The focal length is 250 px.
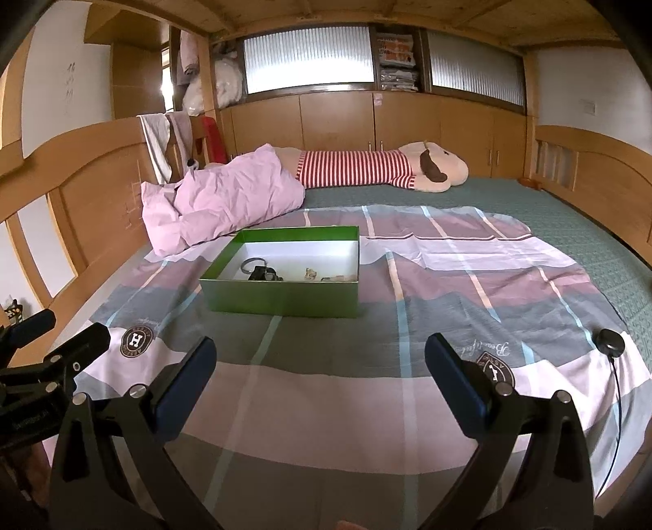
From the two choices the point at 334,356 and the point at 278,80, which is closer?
the point at 334,356

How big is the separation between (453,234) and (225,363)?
623 mm

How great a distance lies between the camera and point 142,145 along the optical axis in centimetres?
61.6

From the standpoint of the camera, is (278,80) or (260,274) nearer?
(260,274)

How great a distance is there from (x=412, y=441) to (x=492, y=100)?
67.88 inches

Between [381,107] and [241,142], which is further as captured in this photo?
[241,142]

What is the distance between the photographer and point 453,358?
3.30 inches

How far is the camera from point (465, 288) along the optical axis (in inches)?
16.63

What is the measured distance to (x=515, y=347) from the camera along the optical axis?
276 mm

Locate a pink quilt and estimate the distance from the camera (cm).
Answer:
(222,200), 69.9 cm

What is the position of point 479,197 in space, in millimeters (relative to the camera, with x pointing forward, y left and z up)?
(891, -672, 290)

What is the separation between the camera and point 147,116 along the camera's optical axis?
0.592 m

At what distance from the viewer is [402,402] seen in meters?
0.260

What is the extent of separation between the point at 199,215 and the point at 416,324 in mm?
632

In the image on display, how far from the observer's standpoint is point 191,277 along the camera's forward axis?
523 mm

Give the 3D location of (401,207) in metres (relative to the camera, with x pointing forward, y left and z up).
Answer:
(0.774, -0.256, 0.187)

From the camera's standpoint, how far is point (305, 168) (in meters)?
1.061

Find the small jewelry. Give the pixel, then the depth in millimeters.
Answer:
(310, 273), 507 millimeters

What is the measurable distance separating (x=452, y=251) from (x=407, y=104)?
986 millimetres
